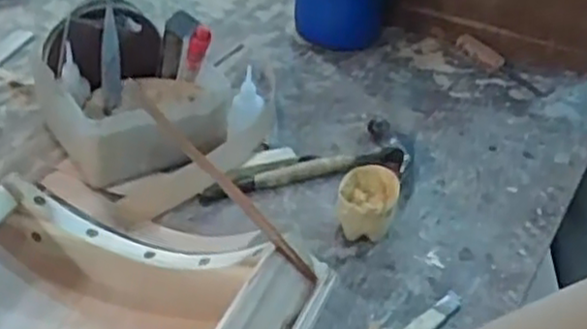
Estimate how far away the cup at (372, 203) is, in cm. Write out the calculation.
Opposite edges: (371, 164), (371, 241)
Physical size: about 7.4 cm
Size in pixels = 241 - 164 = 77 px
Focal length: about 730 px
Depth = focal length * physical size / size in pixels = 730 * 7.4 / 77 = 70.2 cm
